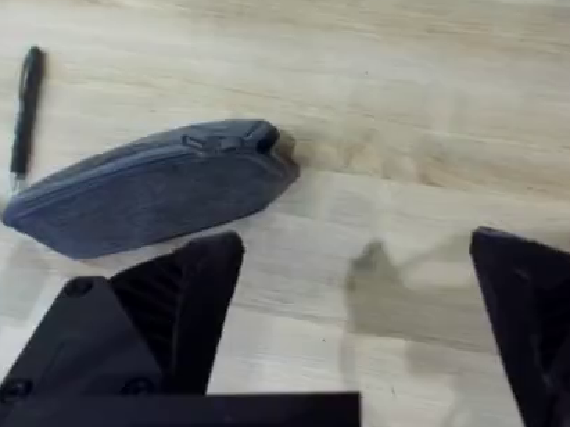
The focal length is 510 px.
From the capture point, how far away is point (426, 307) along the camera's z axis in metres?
0.431

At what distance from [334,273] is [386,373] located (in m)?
0.097

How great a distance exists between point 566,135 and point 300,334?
29.5 centimetres

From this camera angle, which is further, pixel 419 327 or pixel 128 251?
pixel 128 251

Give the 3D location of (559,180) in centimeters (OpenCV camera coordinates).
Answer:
(23.9, -2.8, 41.5)

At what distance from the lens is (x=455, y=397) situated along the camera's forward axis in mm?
417

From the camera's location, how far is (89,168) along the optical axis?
41.4 cm

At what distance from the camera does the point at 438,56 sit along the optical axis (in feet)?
1.485

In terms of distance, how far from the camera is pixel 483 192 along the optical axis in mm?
430

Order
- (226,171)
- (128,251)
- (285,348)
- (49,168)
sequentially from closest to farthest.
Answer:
(226,171), (285,348), (128,251), (49,168)

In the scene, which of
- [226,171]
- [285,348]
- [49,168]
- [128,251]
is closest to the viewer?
[226,171]

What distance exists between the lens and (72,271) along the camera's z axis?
1.679 ft

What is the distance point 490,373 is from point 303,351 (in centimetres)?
16.2

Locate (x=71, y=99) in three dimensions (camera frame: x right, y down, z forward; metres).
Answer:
(-0.209, -0.114, 0.533)

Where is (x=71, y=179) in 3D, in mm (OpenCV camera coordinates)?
(-162, -26, 414)

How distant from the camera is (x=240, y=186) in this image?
434 millimetres

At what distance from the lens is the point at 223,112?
49.5cm

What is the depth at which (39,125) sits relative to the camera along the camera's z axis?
53.8cm

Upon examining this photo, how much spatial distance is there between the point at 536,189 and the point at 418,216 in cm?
10.6

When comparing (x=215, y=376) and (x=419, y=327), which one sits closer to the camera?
(x=419, y=327)

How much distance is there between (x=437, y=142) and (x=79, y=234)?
32.1cm

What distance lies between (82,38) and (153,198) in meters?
0.217
